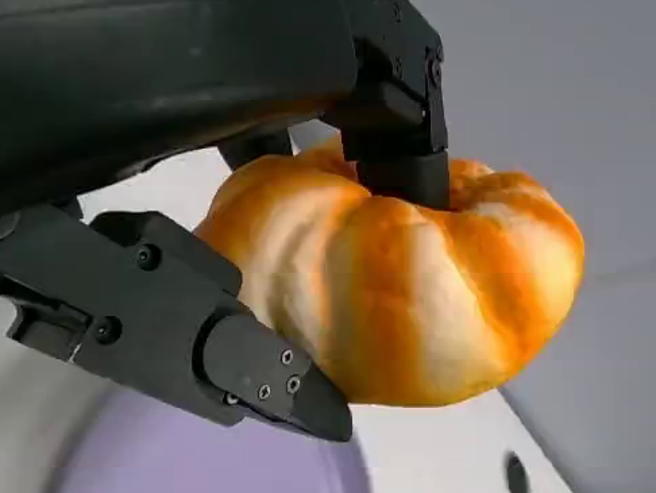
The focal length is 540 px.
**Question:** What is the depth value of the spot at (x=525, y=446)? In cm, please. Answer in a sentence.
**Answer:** Along the camera's viewing axis, the spot at (x=525, y=446) is 57.9 cm out.

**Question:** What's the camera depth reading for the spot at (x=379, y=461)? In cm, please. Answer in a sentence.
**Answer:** From the look of it, the spot at (x=379, y=461) is 39.3 cm from the camera.

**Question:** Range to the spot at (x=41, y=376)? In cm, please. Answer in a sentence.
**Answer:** The range from the camera to the spot at (x=41, y=376) is 24.6 cm.

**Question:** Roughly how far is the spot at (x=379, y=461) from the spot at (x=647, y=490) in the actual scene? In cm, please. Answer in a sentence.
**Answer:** The distance of the spot at (x=379, y=461) from the spot at (x=647, y=490) is about 39.8 cm.

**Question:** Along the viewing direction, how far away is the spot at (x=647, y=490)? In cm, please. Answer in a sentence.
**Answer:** The depth of the spot at (x=647, y=490) is 58.6 cm.

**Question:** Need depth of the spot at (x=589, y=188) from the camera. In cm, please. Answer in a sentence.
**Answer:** The spot at (x=589, y=188) appears at a camera distance of 43.6 cm.

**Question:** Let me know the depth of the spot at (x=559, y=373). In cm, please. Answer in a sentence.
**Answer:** The distance between the lens and the spot at (x=559, y=373) is 54.9 cm.

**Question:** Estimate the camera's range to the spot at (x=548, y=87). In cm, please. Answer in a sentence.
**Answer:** The camera sees the spot at (x=548, y=87) at a depth of 40.7 cm.

